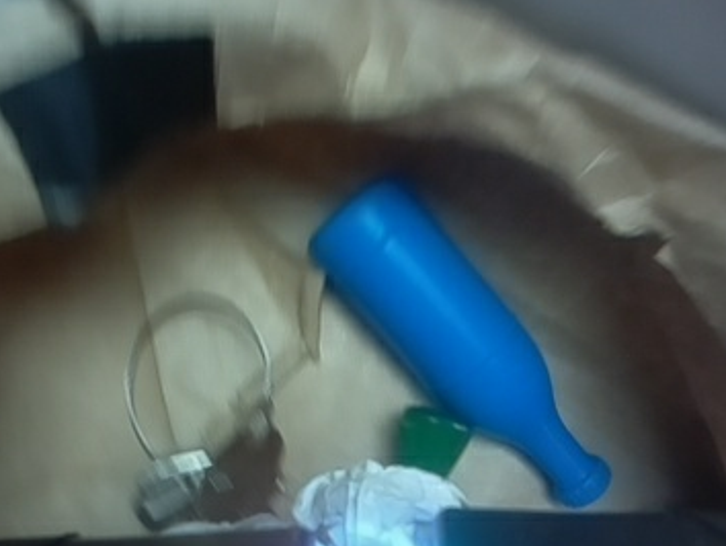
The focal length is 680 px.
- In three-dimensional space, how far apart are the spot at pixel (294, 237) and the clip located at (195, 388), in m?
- 0.056 meters
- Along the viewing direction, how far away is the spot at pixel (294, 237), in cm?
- 21.5 centimeters
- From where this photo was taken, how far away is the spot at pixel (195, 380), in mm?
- 207 millimeters
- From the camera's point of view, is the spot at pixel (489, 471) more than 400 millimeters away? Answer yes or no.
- No
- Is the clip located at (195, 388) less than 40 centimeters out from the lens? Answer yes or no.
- Yes
